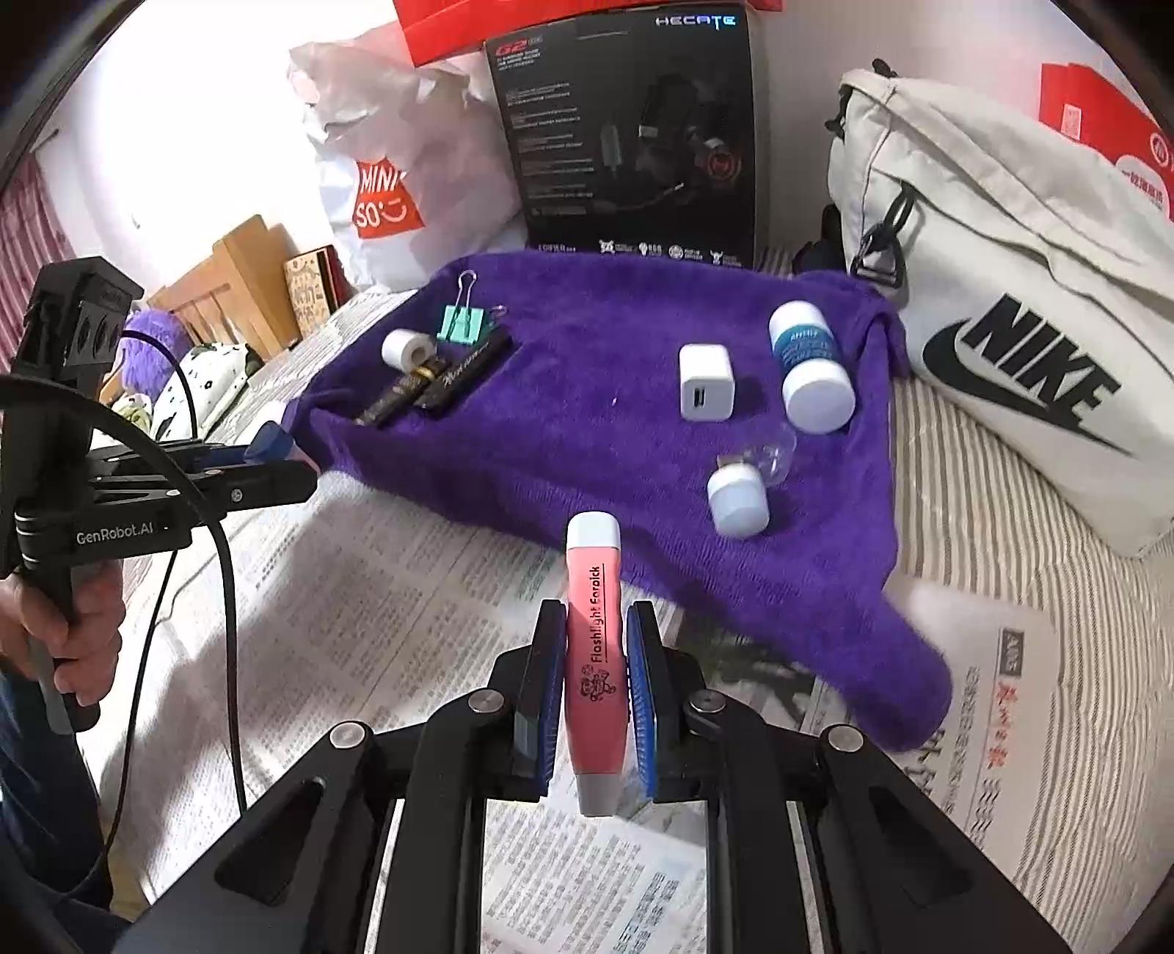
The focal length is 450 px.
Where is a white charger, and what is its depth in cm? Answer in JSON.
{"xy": [706, 376], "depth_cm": 20.4}
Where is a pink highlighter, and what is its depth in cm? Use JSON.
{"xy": [596, 667], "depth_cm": 11.0}
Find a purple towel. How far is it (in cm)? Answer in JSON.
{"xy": [577, 425], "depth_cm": 23.3}
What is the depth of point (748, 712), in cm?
7.5
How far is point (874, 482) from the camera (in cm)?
15.0
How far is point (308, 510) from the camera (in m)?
0.234
